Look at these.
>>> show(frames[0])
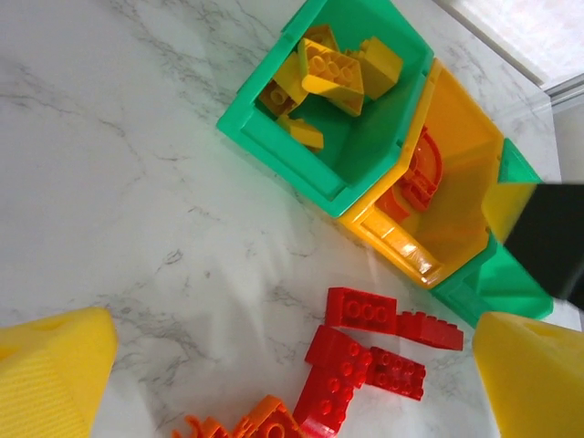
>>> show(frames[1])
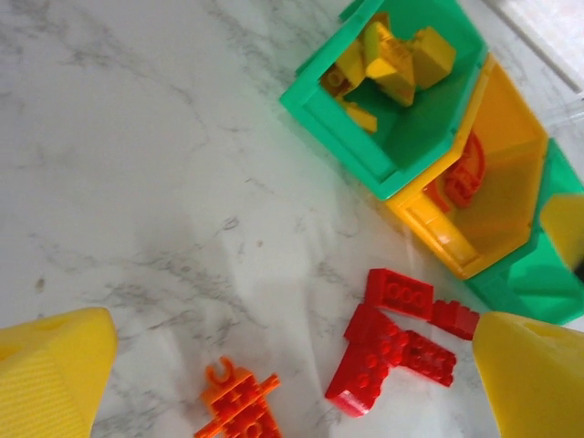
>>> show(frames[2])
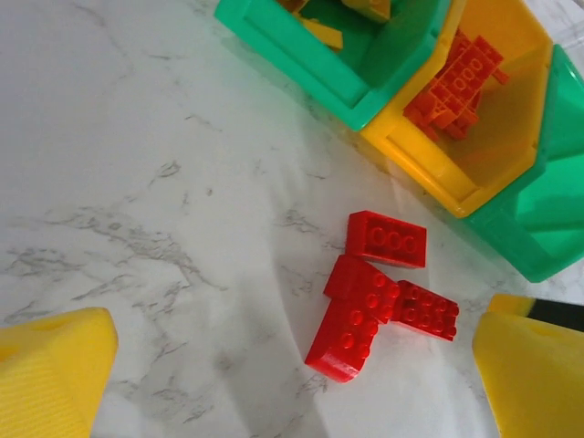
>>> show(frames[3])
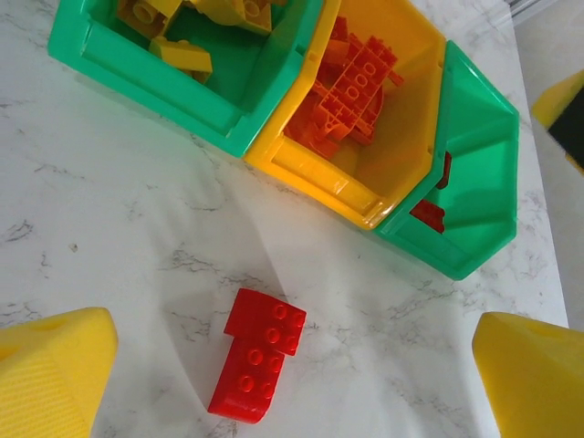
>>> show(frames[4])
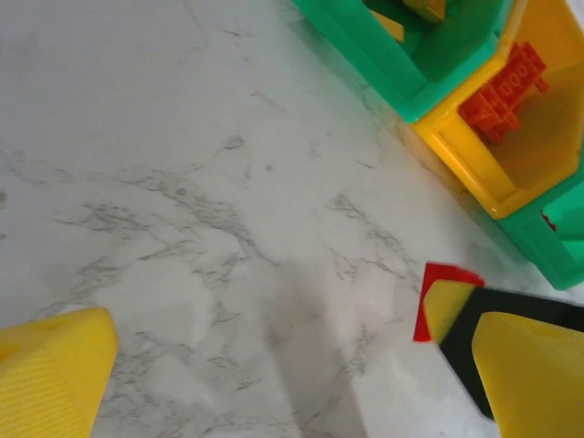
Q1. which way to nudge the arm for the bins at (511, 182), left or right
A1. Right

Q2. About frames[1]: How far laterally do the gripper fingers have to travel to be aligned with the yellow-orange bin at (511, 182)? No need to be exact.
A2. Right: 219 mm

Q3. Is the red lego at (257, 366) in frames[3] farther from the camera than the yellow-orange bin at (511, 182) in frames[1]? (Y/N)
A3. N

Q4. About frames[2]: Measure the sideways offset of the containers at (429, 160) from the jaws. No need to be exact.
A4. Right: 99 mm

